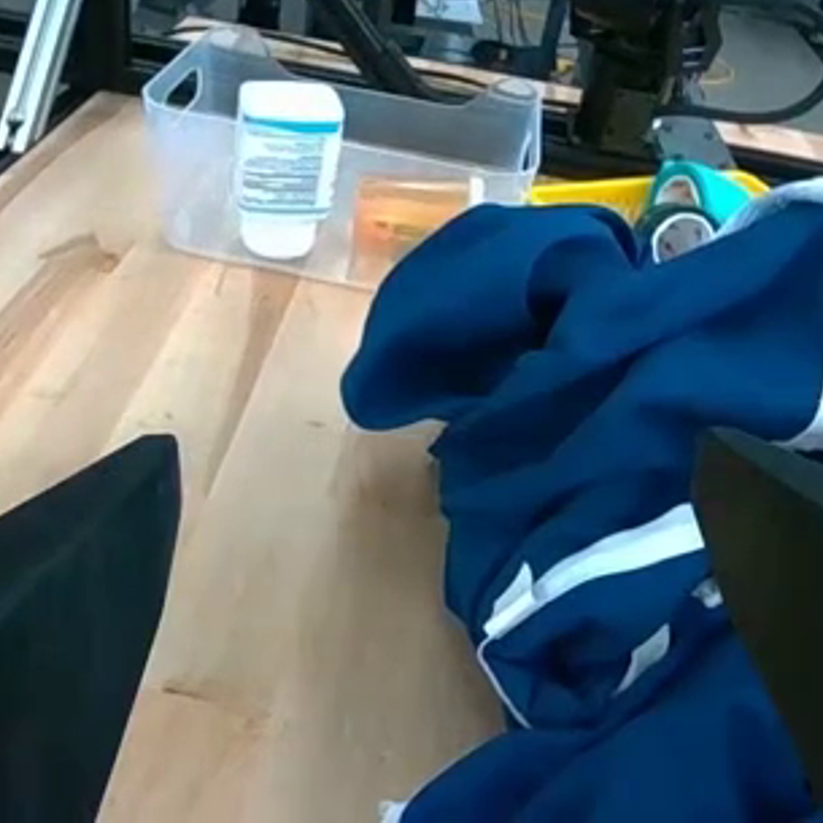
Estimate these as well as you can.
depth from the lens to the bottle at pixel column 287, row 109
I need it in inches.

16.3in

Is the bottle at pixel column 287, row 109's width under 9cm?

Yes

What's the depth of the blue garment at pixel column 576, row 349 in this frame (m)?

0.235m

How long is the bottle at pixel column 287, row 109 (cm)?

8.7cm

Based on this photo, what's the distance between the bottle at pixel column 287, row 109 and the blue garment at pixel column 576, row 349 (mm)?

232mm

